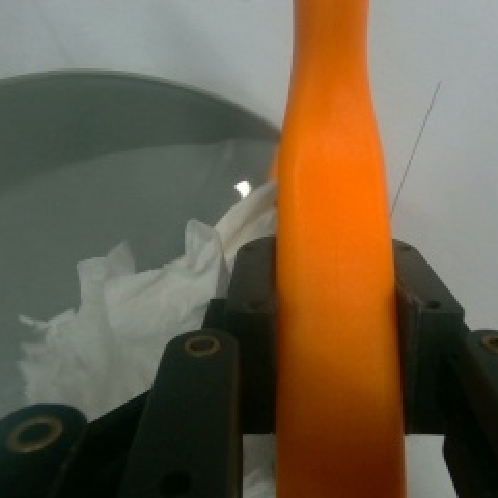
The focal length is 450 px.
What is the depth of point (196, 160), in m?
0.177
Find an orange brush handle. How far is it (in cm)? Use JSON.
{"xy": [341, 407], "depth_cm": 7.8}
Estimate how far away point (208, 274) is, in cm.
16.0
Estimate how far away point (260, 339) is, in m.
0.079
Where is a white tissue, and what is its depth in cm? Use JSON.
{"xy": [90, 364], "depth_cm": 15.3}
